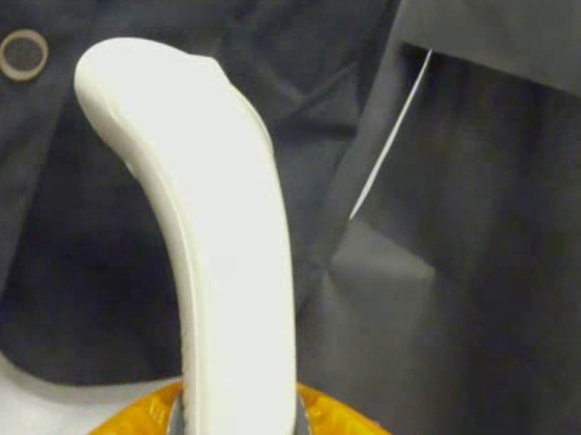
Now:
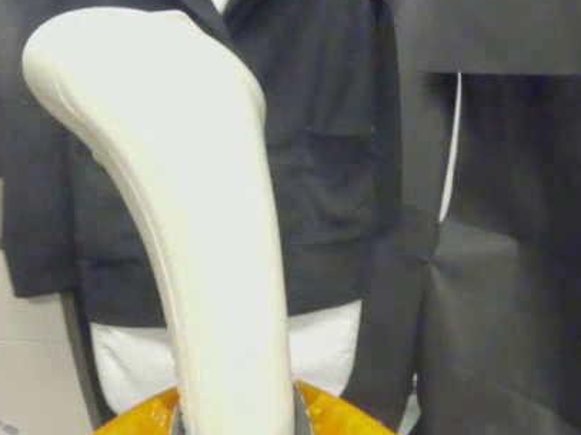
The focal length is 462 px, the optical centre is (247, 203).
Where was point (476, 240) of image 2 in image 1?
[385, 255]
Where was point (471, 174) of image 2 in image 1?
[402, 170]
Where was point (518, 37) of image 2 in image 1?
[544, 34]
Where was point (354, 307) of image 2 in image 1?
hidden
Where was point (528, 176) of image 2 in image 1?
[483, 204]
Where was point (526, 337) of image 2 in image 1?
[410, 392]
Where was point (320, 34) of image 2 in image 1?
out of view
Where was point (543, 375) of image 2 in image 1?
out of view
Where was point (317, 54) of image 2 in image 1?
out of view
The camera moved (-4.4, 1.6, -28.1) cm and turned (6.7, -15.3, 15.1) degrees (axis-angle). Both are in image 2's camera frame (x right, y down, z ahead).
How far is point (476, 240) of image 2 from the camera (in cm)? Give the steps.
In image 1: (385, 255)
Lens distortion: too large to triangulate
Depth by eye ≈ 104.1 cm
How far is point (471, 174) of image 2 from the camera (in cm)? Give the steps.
In image 1: (402, 170)
Lens distortion: too large to triangulate
Depth by eye ≈ 104.3 cm
